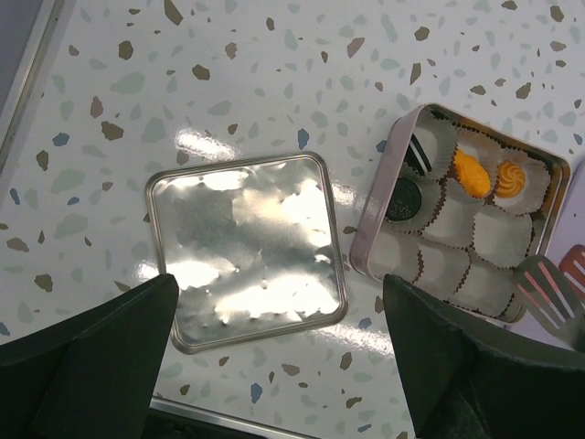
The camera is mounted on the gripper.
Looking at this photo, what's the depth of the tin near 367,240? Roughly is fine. 35 cm.
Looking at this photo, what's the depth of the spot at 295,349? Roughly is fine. 38 cm.
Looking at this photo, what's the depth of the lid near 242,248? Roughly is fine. 37 cm.
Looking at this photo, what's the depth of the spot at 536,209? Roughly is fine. 39 cm.
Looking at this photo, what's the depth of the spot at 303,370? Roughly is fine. 38 cm.
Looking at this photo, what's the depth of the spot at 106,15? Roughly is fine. 35 cm.
